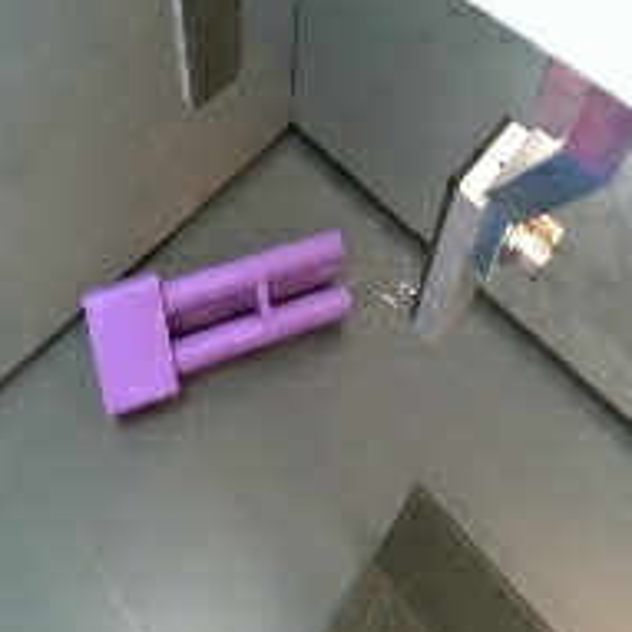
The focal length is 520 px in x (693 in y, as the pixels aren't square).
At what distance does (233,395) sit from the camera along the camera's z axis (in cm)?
31.2

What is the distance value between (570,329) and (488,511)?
0.10 metres

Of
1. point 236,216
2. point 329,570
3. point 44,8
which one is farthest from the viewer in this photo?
point 236,216

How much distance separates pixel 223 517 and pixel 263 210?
168mm

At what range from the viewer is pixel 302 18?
15.56 inches

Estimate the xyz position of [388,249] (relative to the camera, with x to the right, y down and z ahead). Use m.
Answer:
(0.050, -0.035, 0.365)

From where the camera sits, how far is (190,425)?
11.92 inches

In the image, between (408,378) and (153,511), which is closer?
(153,511)

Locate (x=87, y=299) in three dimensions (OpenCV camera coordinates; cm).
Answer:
(-12.2, -0.7, 26.8)

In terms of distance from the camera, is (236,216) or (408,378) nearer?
(408,378)

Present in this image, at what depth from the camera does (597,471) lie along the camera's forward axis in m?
0.30

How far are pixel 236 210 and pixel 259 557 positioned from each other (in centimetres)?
18.4

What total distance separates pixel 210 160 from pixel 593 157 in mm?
304

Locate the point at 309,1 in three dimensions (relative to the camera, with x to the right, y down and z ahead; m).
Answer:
(-0.005, -0.182, 0.391)

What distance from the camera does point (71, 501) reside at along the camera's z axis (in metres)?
0.28

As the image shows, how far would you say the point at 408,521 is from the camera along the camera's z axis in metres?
0.26

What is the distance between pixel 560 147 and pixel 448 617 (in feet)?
0.66

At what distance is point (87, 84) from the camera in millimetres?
313

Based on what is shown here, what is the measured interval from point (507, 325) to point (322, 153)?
0.542 feet

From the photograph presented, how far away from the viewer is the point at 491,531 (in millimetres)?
287

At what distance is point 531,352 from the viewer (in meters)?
0.34

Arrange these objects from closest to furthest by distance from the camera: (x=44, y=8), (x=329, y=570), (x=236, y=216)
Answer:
(x=329, y=570), (x=44, y=8), (x=236, y=216)

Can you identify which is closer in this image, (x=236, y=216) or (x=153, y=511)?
(x=153, y=511)
